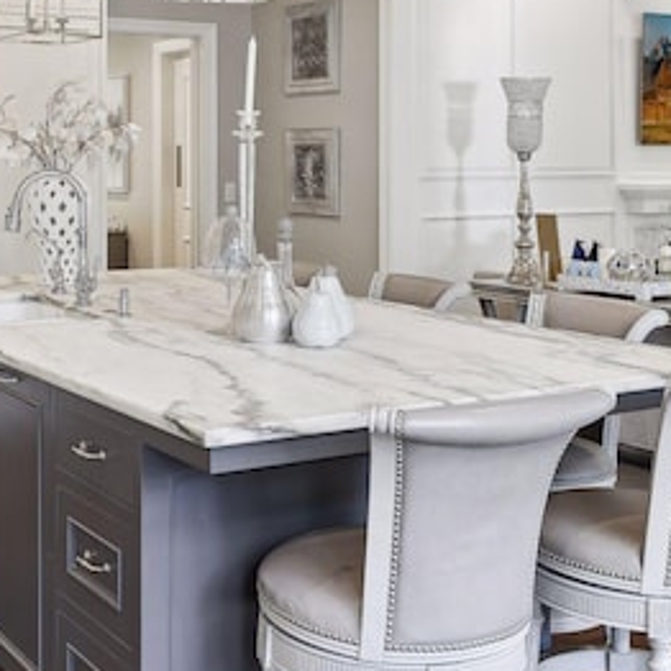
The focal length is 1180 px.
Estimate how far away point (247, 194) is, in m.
2.898
